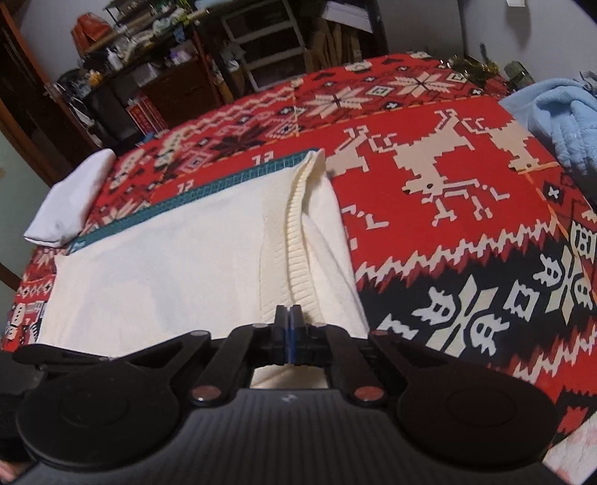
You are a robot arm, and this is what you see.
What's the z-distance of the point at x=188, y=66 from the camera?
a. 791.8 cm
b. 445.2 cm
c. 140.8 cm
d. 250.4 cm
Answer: c
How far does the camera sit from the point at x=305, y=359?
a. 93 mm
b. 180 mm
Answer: a
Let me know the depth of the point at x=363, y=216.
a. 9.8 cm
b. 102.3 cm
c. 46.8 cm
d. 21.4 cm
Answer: d
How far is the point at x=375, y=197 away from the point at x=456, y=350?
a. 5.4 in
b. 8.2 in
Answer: a
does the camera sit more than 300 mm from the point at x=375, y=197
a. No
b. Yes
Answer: a
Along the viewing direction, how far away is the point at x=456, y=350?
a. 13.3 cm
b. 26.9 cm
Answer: a
